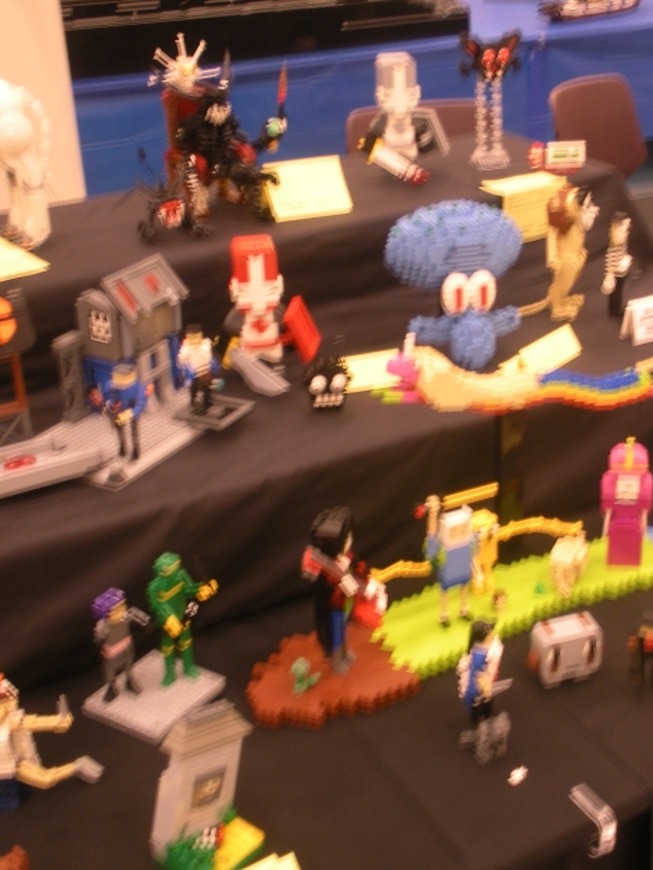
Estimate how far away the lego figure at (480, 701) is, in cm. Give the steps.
Opposite edges: (481, 620), (484, 764)
Real span ≈ 13.7 cm
Span in pixels = √((484 - 481)² + (764 - 620)²) = 144 px
Focal length ≈ 1310 px
Depth = focal length · real span / span in pixels = 1310 · 13.7 / 144 = 124.6 cm
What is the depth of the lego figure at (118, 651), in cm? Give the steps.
Opposite edges: (108, 588), (115, 698)
Real span ≈ 10.9 cm
Span in pixels = √((115 - 108)² + (698 - 588)²) = 110 px
Depth = focal length · real span / span in pixels = 1310 · 10.9 / 110 = 129.8 cm
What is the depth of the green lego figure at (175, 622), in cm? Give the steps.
Opposite edges: (188, 573), (161, 684)
Real span ≈ 11.7 cm
Span in pixels = √((188 - 161)² + (684 - 573)²) = 114 px
Depth = focal length · real span / span in pixels = 1310 · 11.7 / 114 = 134.4 cm
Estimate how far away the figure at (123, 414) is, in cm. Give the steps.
Opposite edges: (122, 363), (135, 461)
Real span ≈ 10.7 cm
Span in pixels = √((135 - 122)² + (461 - 363)²) = 99 px
Depth = focal length · real span / span in pixels = 1310 · 10.7 / 99 = 141.6 cm
